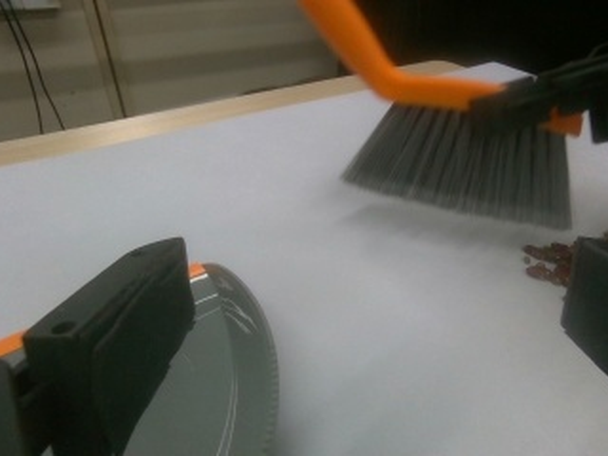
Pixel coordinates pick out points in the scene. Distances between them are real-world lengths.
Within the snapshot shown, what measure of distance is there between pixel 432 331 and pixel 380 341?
2.8 cm

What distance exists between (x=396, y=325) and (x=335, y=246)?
0.07m

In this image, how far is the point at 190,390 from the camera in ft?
0.60

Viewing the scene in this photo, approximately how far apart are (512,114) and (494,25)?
1030 millimetres

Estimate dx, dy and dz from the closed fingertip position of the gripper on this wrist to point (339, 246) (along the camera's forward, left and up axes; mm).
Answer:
(153, -5, -4)

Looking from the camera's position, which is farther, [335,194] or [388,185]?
[335,194]

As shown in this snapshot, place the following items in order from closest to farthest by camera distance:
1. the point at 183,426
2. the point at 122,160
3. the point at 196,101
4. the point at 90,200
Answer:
the point at 183,426 < the point at 90,200 < the point at 122,160 < the point at 196,101

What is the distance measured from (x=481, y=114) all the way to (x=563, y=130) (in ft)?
0.15

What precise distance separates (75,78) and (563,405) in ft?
4.76

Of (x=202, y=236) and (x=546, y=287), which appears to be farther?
(x=202, y=236)

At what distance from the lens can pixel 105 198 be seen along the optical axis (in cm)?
30.5

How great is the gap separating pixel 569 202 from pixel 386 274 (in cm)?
11.9

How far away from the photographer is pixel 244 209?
0.30 metres

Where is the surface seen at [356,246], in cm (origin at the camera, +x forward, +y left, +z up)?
(26.5, -3.4, -1.2)

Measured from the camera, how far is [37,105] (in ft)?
4.01

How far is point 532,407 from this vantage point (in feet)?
0.58

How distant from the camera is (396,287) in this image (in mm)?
236

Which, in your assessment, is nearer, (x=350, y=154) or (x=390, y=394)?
(x=390, y=394)

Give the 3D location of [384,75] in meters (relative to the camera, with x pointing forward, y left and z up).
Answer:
(0.236, -0.047, 0.089)

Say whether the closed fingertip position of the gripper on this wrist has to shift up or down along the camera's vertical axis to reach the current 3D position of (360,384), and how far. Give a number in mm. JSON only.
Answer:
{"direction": "down", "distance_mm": 64}

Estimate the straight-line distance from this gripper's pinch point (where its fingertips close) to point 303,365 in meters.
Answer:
0.10

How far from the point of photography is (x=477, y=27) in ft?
3.63

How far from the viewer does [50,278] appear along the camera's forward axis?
0.24 metres

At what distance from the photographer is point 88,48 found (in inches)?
49.56

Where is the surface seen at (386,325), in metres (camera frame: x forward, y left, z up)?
(0.214, -0.044, -0.051)

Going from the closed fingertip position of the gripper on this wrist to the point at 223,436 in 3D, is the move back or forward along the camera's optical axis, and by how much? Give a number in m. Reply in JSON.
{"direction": "forward", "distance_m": 0.054}

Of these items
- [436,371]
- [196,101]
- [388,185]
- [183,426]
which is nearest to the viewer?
[183,426]
